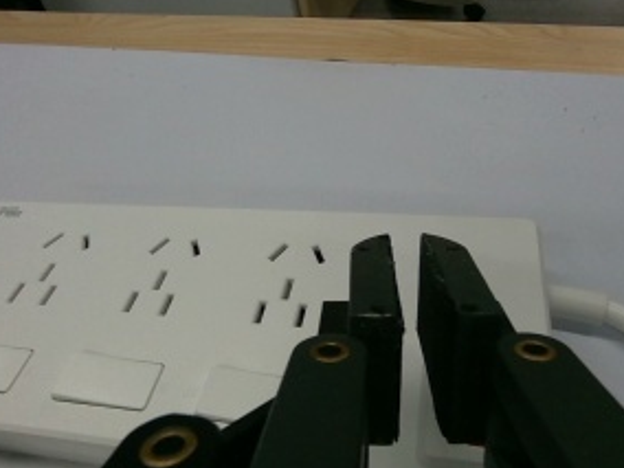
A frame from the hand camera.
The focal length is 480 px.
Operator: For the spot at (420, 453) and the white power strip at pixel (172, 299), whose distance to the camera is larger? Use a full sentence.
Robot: Comparing the spot at (420, 453) with the white power strip at pixel (172, 299), the object at greater depth is the white power strip at pixel (172, 299).
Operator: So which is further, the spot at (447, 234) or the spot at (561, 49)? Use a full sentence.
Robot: Of the spot at (447, 234) and the spot at (561, 49), the one sitting further away is the spot at (561, 49).
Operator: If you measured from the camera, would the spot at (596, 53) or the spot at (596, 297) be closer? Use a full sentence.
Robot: Looking at the spot at (596, 53) and the spot at (596, 297), the camera sits closer to the spot at (596, 297).
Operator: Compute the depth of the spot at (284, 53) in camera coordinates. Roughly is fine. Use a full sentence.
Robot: The distance between the lens and the spot at (284, 53) is 34 centimeters.
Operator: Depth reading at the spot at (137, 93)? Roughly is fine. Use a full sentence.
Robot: The estimated depth of the spot at (137, 93) from the camera is 30 centimeters.
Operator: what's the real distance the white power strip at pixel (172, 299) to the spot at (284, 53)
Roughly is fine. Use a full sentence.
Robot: The estimated distance from the spot at (284, 53) to the white power strip at pixel (172, 299) is 24 centimeters.
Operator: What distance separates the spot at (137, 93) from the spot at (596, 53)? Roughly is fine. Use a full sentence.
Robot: As the crow flies, the spot at (137, 93) to the spot at (596, 53) is 28 centimeters.
